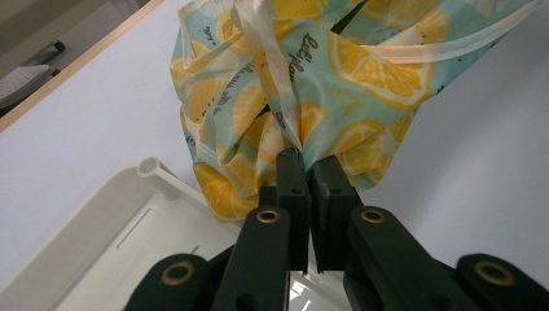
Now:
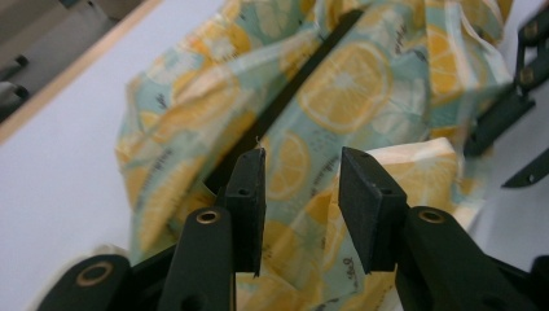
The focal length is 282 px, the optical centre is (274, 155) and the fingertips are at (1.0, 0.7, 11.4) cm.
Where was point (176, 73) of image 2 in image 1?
[223, 6]
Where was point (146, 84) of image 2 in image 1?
[195, 14]
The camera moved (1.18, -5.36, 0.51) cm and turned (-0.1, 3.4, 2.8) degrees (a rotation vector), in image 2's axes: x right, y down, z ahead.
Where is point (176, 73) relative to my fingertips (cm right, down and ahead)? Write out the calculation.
Same point in image 1: (223, 6)
Lens distortion: small
Corrected for the turn = (223, 6) rotated by (0.1, -3.4, -2.8) degrees = (198, 6)
Parallax in y = 6 - 73 = -67 px
Pixels from centre = 6 - 155 = -149 px
Depth = (focal length * move down - pixels from centre * move ahead) / parallax = (282 * (-5.36) - (-149) * 0.51) / (-67) = (-1511.52 - (-75.99)) / (-67) = -1435.53 / (-67) = 21.4 cm
Right of the camera = (x - centre x) * depth / focal length = (176 - 274) * 21.4 / 282 = -7.4 cm
Down from the camera = (y - centre y) * depth / focal length = (73 - 155) * 21.4 / 282 = -6.2 cm
Offset = (right, down, depth) - fingertips = (-7.4, -6.2, 21.4) - (1.0, 0.7, 11.4) = (-8.4, -6.9, 10.0) cm
Would closing now pinch that exact spot? no
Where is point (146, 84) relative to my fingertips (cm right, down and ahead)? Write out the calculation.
Same point in image 1: (195, 14)
Lens distortion: small
Corrected for the turn = (195, 14) rotated by (0.1, -3.4, -2.8) degrees = (170, 15)
Parallax in y = 15 - 84 = -69 px
Pixels from centre = 15 - 155 = -140 px
Depth = (focal length * move down - pixels from centre * move ahead) / parallax = (282 * (-5.36) - (-140) * 0.51) / (-69) = (-1511.52 - (-71.4)) / (-69) = -1440.12 / (-69) = 20.9 cm
Right of the camera = (x - centre x) * depth / focal length = (146 - 274) * 20.9 / 282 = -9.5 cm
Down from the camera = (y - centre y) * depth / focal length = (84 - 155) * 20.9 / 282 = -5.3 cm
Offset = (right, down, depth) - fingertips = (-9.5, -5.3, 20.9) - (1.0, 0.7, 11.4) = (-10.5, -6.0, 9.5) cm
Would closing now pinch that exact spot? no
